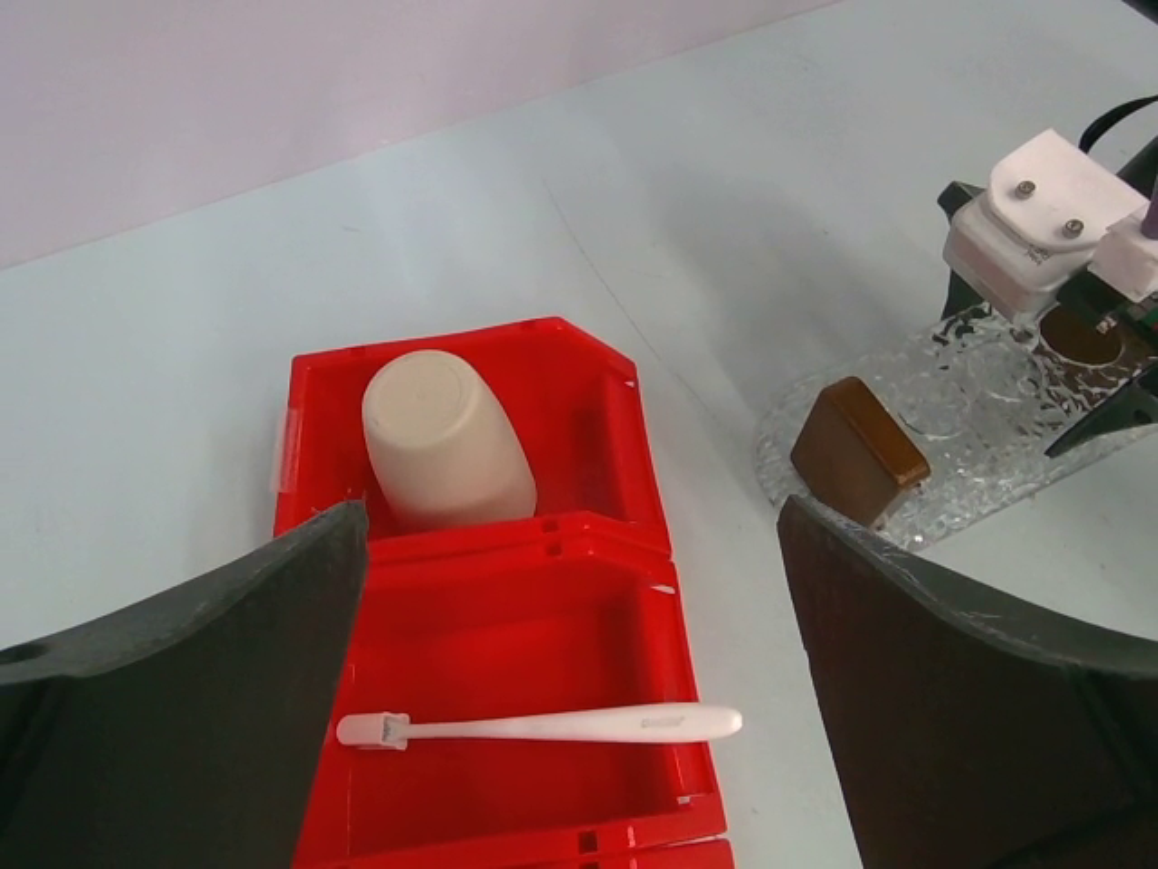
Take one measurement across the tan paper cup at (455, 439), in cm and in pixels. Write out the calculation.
Real size ~ 7.0 cm
Edge pixels: (375, 470), (509, 420)
Size in the image = sqrt((509 - 375)**2 + (470 - 420)**2) = 143 px
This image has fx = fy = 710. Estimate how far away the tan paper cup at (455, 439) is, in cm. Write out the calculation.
Depth = focal length * real size / size in the image = 710 * 7.0 / 143 = 34.8 cm
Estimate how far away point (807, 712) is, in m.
0.335
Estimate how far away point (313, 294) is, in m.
0.483
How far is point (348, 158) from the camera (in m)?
0.547
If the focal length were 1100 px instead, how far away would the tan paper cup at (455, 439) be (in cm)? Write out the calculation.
Depth = focal length * real size / size in the image = 1100 * 7.0 / 143 = 53.8 cm
